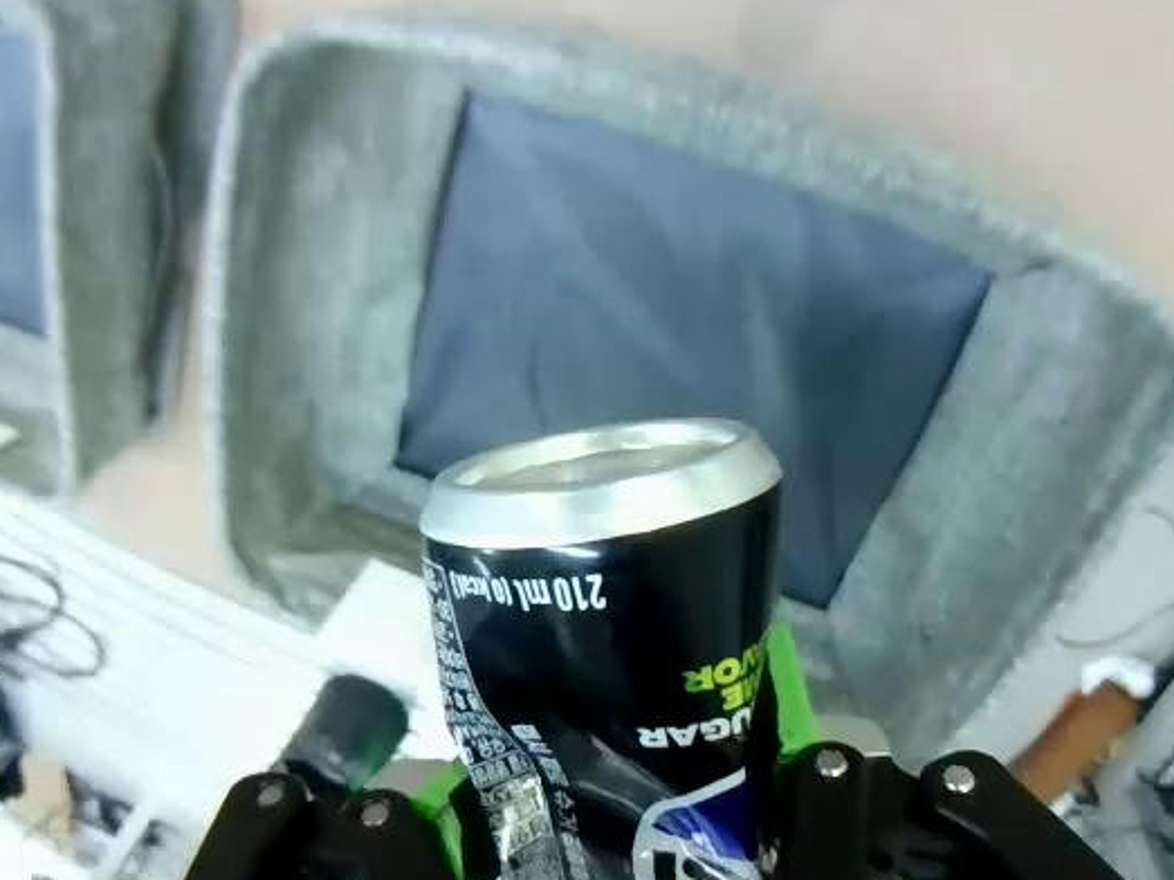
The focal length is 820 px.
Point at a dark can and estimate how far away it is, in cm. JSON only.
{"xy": [600, 591], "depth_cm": 10.0}
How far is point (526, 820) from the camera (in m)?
0.112
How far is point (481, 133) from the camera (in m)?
0.283
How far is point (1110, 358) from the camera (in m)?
0.233
